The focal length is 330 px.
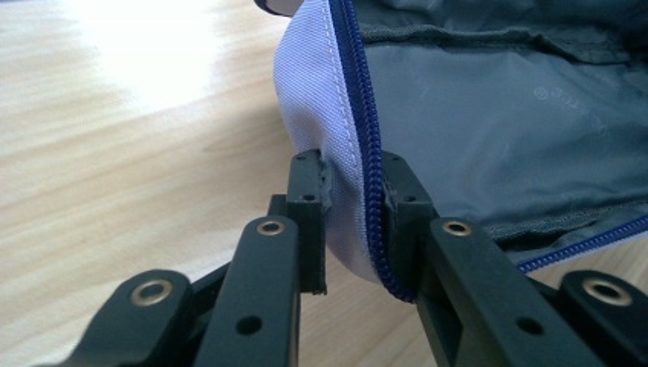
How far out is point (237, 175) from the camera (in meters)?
0.218

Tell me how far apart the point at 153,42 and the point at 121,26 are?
0.107 feet

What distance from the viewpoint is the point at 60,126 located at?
213 mm

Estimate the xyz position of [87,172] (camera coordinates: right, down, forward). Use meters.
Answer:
(-0.143, -0.007, 0.199)

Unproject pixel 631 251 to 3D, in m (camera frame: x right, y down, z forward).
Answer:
(0.231, 0.051, 0.247)

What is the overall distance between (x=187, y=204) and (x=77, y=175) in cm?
6.7

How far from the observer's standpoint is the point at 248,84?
10.52 inches

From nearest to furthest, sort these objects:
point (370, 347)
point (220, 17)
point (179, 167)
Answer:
point (370, 347)
point (179, 167)
point (220, 17)

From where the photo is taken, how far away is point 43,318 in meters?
0.154

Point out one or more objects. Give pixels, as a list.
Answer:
- blue zipper (367,167)

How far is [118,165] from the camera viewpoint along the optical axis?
20.5cm

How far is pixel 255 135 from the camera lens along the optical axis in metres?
0.239

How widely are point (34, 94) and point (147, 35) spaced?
3.78 inches

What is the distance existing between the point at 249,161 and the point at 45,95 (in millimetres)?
146

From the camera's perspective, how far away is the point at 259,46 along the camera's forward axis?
297 millimetres

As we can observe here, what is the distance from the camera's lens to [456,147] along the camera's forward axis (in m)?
0.155

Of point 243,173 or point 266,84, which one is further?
point 266,84

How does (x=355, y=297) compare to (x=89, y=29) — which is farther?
(x=89, y=29)
